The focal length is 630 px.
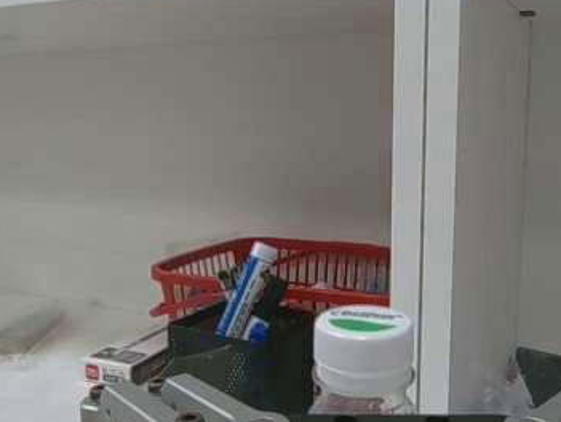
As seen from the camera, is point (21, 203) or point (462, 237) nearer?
point (462, 237)

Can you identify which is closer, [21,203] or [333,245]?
[333,245]

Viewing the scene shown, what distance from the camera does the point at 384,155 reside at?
0.608 m

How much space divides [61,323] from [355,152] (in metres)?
0.405

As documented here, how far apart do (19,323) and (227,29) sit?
40.2 centimetres

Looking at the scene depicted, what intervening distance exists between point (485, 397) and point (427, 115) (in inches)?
8.50

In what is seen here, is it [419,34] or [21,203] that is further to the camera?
[21,203]

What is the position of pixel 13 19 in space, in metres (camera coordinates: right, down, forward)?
(-0.229, -0.165, 0.566)

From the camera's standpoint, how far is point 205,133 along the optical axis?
0.712 m

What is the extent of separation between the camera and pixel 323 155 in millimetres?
641

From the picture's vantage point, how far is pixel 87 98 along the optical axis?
31.44 inches

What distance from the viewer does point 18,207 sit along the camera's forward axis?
2.929 ft

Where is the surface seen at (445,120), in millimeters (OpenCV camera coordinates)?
(92, -51, 343)

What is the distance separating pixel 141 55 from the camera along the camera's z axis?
74.5 cm

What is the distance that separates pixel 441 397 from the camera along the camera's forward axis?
0.363m

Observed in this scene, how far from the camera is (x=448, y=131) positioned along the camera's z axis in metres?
0.342
